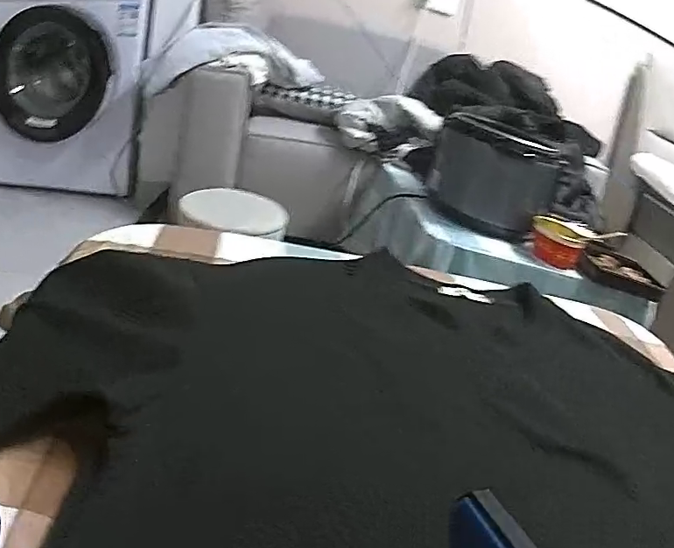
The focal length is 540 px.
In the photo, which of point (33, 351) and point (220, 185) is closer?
point (33, 351)

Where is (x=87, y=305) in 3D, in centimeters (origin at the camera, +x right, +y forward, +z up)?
(-20.3, 41.2, -2.4)

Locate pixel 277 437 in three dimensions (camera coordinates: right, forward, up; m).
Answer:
(-0.036, 0.338, -0.105)

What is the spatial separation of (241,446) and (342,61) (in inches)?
97.37

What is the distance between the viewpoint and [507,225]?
4.012 ft

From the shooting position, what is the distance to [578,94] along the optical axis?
289.3cm

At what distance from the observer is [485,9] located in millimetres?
2676

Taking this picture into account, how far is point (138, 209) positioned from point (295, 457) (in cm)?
188.9

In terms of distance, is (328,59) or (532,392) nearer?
(532,392)

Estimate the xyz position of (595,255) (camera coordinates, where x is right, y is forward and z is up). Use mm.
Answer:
(721, 1383, 68)

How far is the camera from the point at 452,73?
2495 millimetres

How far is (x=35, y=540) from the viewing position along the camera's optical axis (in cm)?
23.9

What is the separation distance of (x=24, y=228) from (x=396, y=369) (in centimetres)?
173.5

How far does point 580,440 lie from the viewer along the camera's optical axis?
1.349 ft

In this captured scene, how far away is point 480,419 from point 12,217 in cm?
192.9

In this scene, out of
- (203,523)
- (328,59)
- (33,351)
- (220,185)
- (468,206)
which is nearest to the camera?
(203,523)

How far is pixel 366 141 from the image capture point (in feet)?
5.660

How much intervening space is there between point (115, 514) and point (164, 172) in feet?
5.896

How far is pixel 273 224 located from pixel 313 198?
299 millimetres

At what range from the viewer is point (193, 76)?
159.4 cm

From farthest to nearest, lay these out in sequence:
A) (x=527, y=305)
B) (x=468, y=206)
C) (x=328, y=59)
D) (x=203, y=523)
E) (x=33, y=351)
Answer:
(x=328, y=59)
(x=468, y=206)
(x=527, y=305)
(x=33, y=351)
(x=203, y=523)

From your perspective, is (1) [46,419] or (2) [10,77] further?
(2) [10,77]

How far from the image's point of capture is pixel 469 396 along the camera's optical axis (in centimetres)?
43.8
